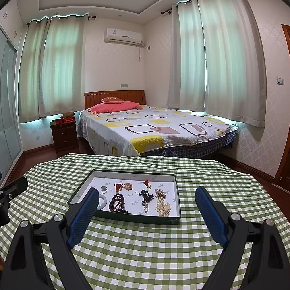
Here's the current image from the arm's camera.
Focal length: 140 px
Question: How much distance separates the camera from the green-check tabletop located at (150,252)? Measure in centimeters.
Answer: 24.0 centimeters

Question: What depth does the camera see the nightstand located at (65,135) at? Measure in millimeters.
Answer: 2044 millimeters

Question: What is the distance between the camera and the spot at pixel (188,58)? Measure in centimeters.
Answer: 173.3 centimeters

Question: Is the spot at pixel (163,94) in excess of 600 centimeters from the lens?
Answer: no

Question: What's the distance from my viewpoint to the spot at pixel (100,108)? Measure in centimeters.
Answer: 219.8 centimeters

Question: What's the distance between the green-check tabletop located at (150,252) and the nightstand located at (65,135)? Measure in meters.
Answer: 2.300 meters

